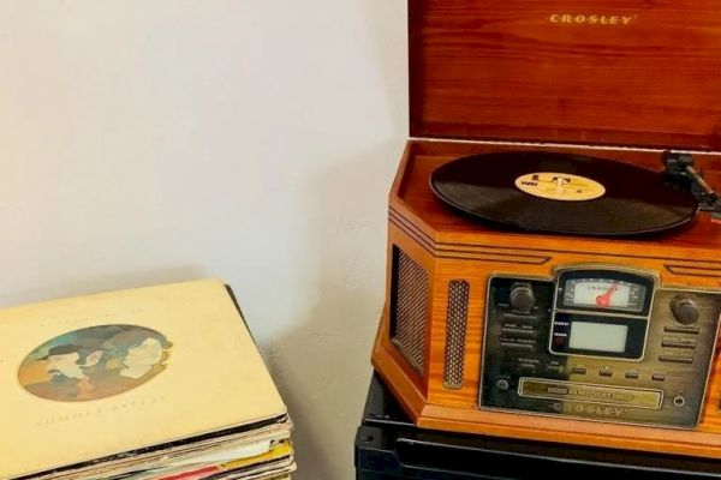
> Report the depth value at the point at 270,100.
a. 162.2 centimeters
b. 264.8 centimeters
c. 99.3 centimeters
a.
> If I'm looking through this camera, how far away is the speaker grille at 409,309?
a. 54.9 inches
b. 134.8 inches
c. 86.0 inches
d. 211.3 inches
a.
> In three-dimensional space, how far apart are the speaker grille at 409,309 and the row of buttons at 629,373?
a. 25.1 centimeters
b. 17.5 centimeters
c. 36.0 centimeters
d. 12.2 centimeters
a.
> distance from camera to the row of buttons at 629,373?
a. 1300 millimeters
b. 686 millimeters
a.
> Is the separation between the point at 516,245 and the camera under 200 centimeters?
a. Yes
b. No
a.
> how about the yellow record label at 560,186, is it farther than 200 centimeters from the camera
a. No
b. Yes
a.
